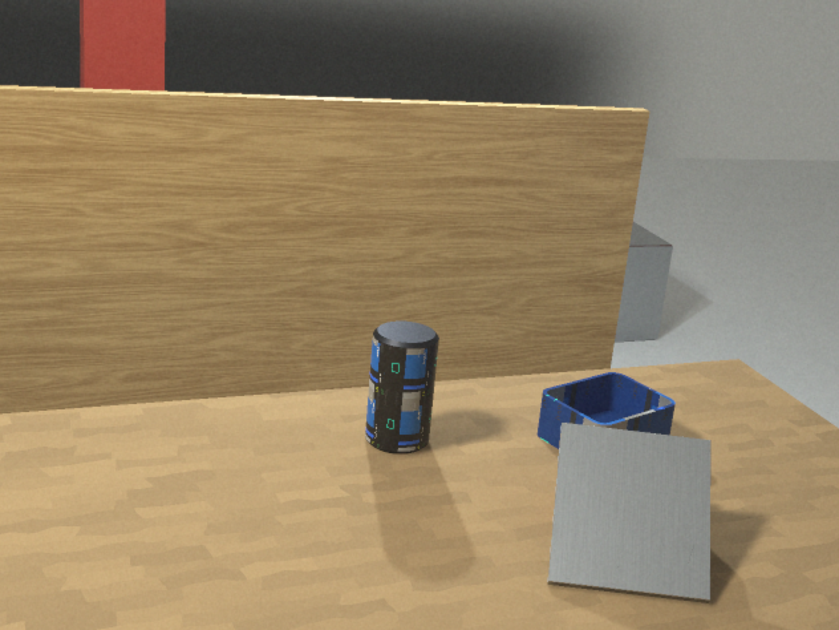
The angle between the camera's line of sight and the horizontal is 21 deg.
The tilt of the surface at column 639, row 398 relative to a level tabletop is 90 deg.
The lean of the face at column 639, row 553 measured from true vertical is 56 deg.
